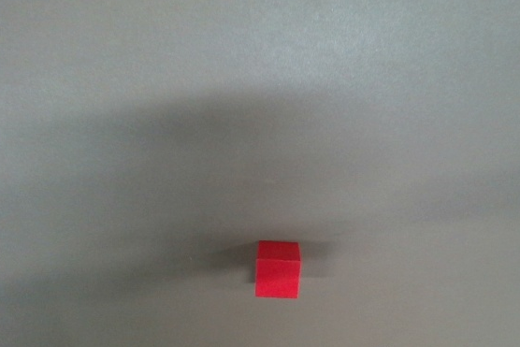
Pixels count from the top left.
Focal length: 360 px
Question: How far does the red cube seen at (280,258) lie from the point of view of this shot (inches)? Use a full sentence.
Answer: The red cube seen at (280,258) has a depth from the camera of 11.2 in.

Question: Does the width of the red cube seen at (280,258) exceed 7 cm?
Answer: No

